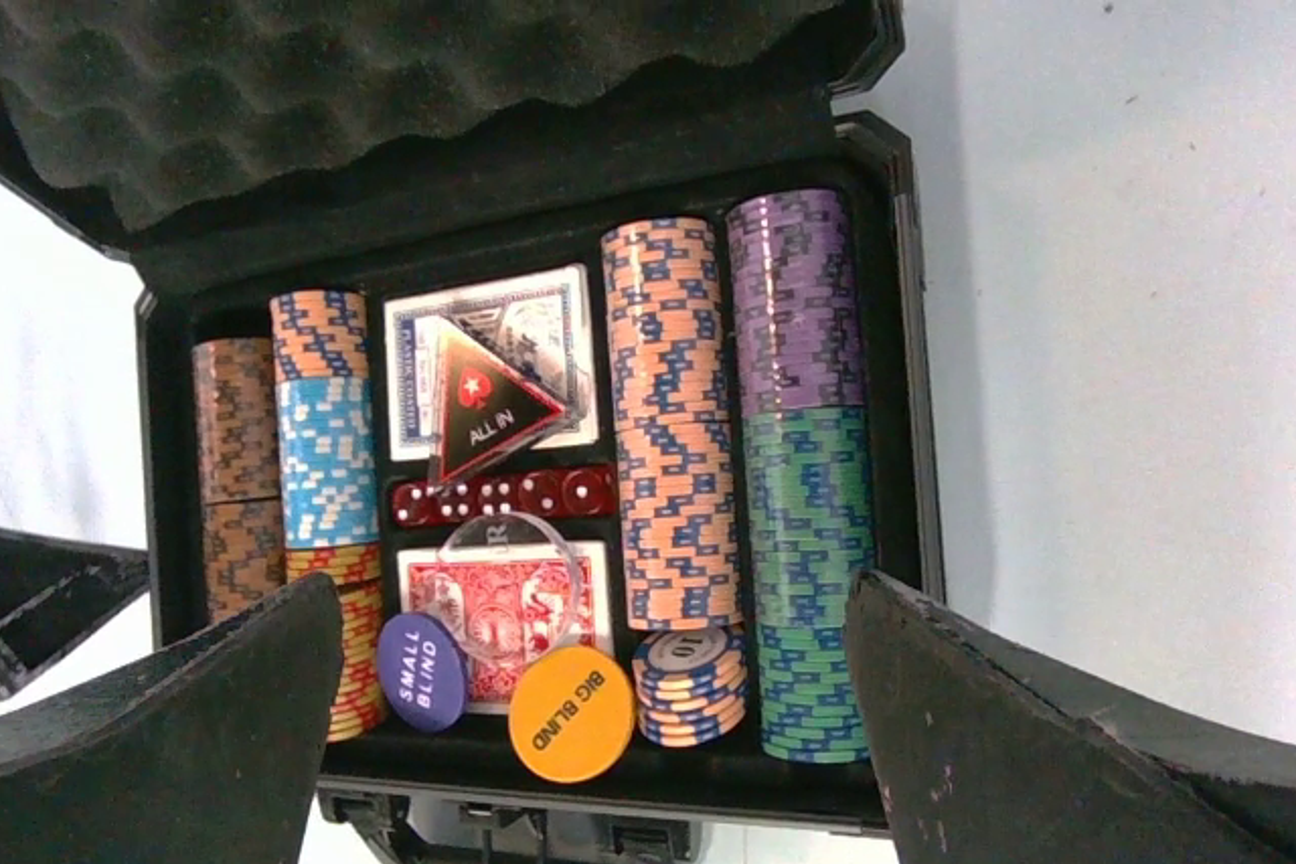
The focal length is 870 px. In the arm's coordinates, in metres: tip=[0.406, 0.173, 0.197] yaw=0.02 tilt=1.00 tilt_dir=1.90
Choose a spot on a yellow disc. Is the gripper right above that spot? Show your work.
Yellow disc: at (572, 703)
Going straight down, the gripper lands at: (778, 560)
Gap right in the picture ≈ -0.076 m
Gap up in the picture ≈ -0.051 m
Picture right, in the arm's axes = (cos(yaw), sin(yaw)) = (cos(0.02), sin(0.02)) = (1.000, 0.020)
Picture up, in the arm's axes = (-sin(yaw), cos(yaw)) = (-0.020, 1.000)
Move = gap right · picture right + gap up · picture up = -0.076 · (1.000, 0.020) + (-0.051) · (-0.020, 1.000) = (-0.075, -0.053) m
New position = tip + move = (0.406, 0.173) + (-0.075, -0.053) = (0.331, 0.120) m
Length of the move = √((-0.075)² + (-0.053)²) = 0.092 m
Lined up (within 0.02 m)? 0.092 ≥ 0.02, so no
